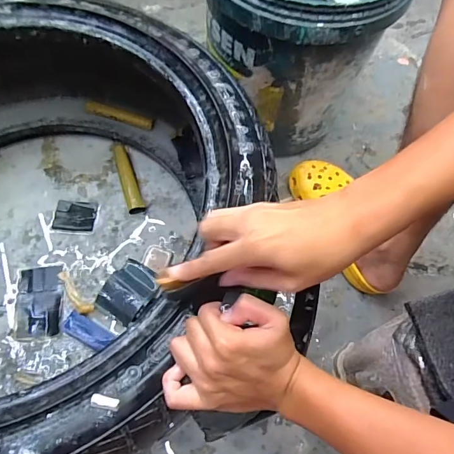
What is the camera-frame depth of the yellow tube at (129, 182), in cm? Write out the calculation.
Edge pixels: (116, 142), (138, 213)
Actual size across the view ~ 13.7 cm
Size in pixels = sqrt((138 - 116)**2 + (213 - 142)**2) = 74 px
Focal length ~ 390 px
Depth = focal length * actual size / size in pixels = 390 * 13.7 / 74 = 72.2 cm
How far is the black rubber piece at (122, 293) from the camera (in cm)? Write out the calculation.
Edge pixels: (147, 266), (111, 315)
Actual size across the view ~ 9.8 cm
Size in pixels = sqrt((147 - 111)**2 + (315 - 266)**2) = 61 px
Depth = focal length * actual size / size in pixels = 390 * 9.8 / 61 = 62.7 cm
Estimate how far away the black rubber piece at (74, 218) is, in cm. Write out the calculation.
Edge pixels: (54, 216), (96, 216)
Actual size across the view ~ 7.6 cm
Size in pixels = 96 - 54 = 42 px
Depth = focal length * actual size / size in pixels = 390 * 7.6 / 42 = 70.6 cm
